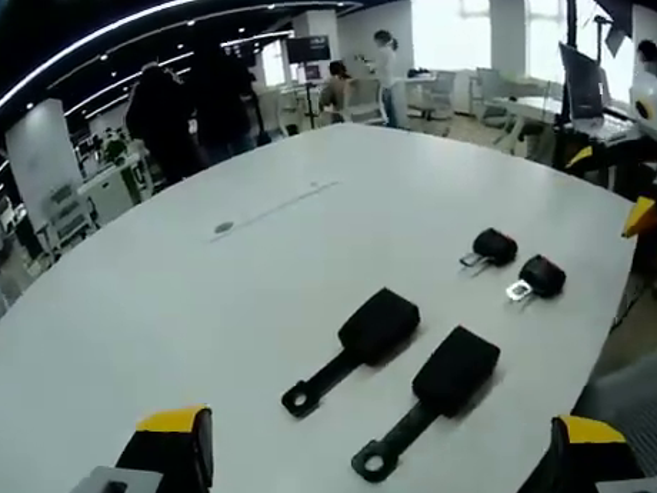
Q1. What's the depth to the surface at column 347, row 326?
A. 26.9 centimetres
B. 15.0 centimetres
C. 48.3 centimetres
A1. A

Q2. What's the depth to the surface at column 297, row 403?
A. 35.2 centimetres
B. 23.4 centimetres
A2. B

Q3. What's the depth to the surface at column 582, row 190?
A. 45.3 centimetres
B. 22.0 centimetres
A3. A

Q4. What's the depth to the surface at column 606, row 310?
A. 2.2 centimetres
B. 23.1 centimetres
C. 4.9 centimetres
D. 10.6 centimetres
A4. B

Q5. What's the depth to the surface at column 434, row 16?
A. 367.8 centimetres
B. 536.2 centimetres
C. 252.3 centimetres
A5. A

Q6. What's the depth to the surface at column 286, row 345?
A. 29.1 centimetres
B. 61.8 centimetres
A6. A

